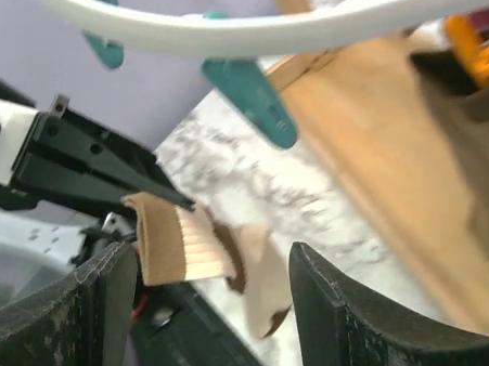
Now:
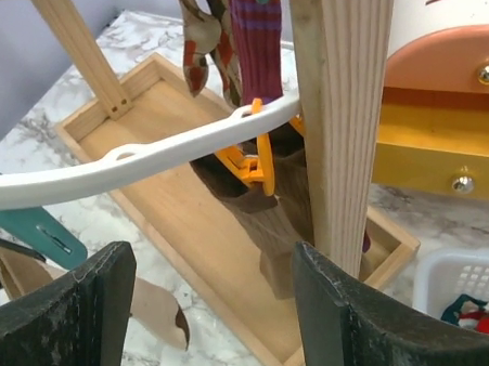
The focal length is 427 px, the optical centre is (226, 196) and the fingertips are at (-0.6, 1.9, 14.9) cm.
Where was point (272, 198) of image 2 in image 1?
out of view
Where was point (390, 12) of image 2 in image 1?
out of view
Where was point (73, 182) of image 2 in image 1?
[287, 29]
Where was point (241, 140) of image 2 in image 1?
out of view
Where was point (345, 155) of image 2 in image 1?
out of view
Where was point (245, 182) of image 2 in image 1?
[480, 79]
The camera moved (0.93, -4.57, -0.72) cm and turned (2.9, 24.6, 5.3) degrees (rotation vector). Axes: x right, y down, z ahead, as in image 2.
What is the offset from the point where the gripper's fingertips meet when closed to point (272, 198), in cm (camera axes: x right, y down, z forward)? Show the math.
In image 1: out of view, so can't triangulate
Estimated depth ≈ 26.2 cm
Right of the camera = (x - centre x) · depth / focal length = (272 - 226) · 26.2 / 427 = 2.8 cm
Down from the camera = (y - centre y) · depth / focal length = (198 - 196) · 26.2 / 427 = 0.1 cm
From the fingertips = (right, down, depth) - fingertips = (2.8, 0.1, 26.2) - (-0.6, 1.9, 14.9) = (3.4, -1.8, 11.3) cm
Would closing now pinch that exact spot? no
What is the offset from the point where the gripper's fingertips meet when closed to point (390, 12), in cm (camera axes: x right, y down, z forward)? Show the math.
In image 1: out of view, so can't triangulate
Estimated depth ≈ 17.7 cm
Right of the camera ≈ 6.9 cm
Down from the camera ≈ -7.8 cm
From the fingertips = (right, down, depth) - fingertips = (6.9, -7.8, 17.7) - (-0.6, 1.9, 14.9) = (7.5, -9.7, 2.8) cm
Would closing now pinch that exact spot? no
